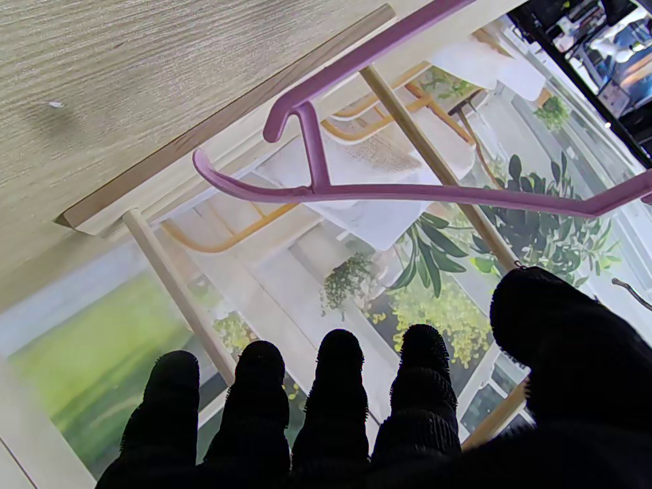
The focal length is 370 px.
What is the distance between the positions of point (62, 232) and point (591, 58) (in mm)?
5076

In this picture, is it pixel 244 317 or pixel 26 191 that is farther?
pixel 244 317

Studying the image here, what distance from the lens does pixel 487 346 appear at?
555 mm

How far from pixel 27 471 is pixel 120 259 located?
0.23 metres

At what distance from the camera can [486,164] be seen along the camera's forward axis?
666mm

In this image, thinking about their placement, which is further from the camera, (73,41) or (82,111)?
(82,111)

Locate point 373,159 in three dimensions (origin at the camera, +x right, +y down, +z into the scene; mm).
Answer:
(79, -140, 612)

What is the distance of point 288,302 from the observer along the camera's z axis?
0.49m

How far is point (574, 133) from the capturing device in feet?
2.41

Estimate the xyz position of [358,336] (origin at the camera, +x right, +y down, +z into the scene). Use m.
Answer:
(0.044, 0.125, 0.501)

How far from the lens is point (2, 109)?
0.568ft

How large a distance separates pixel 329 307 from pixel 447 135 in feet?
1.22

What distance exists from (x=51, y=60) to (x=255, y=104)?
0.17 m

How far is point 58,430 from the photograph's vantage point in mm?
379

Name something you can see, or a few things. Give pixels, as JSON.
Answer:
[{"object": "hanger", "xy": [427, 193]}]

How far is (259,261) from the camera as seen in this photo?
19.80 inches

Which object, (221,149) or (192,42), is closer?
(192,42)

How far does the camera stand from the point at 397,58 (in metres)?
0.52
